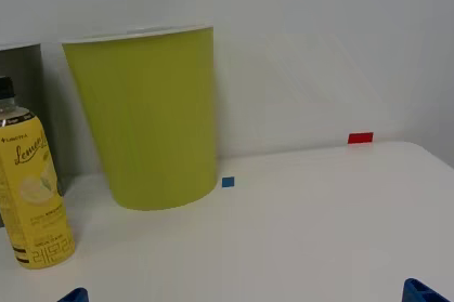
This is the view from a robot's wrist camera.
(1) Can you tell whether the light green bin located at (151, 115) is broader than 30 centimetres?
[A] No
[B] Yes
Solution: A
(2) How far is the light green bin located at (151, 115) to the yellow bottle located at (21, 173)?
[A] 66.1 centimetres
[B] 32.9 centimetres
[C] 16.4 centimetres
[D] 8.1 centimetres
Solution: C
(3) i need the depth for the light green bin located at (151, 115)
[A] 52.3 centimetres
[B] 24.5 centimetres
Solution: A
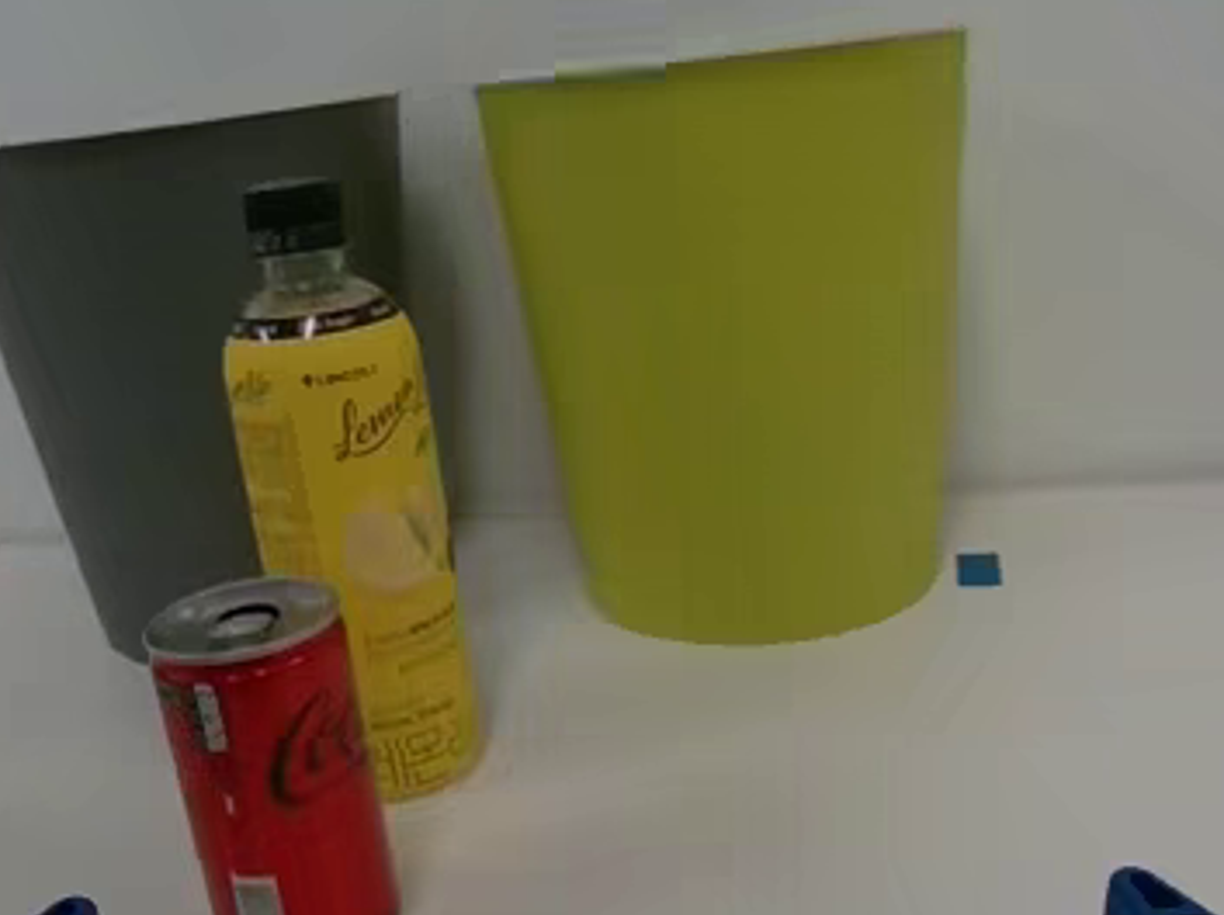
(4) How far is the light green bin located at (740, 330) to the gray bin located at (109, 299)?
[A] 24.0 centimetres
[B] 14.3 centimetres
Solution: A
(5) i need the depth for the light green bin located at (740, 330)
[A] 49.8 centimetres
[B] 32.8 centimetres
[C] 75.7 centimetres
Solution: A
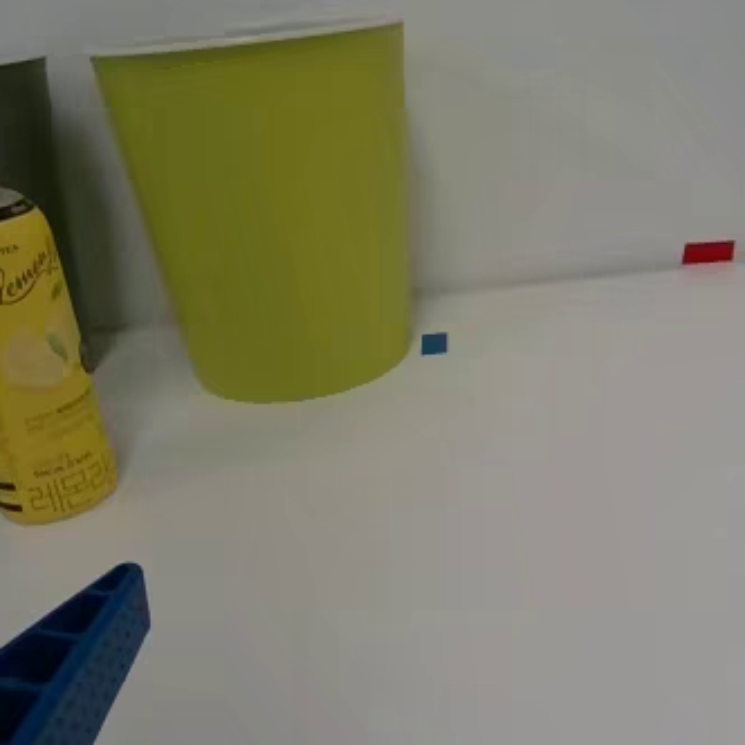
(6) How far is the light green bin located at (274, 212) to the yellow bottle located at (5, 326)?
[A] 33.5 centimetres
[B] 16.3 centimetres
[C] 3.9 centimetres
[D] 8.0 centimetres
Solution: B
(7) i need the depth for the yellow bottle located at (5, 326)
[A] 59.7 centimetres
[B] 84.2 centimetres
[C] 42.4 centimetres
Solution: C
